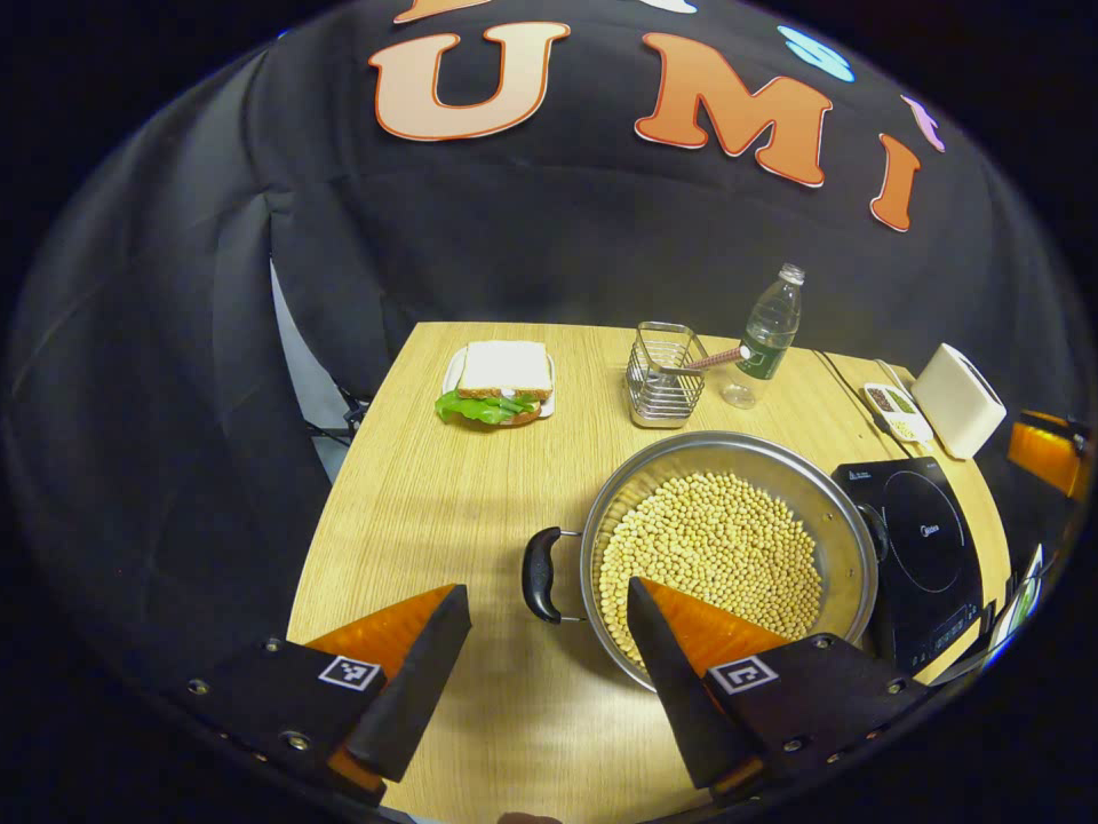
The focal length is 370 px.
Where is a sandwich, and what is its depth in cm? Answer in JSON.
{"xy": [504, 385], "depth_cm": 40.5}
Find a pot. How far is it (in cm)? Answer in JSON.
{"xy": [687, 453], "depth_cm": 32.0}
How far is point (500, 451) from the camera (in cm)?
39.4
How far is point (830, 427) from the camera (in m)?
0.42
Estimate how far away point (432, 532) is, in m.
0.31
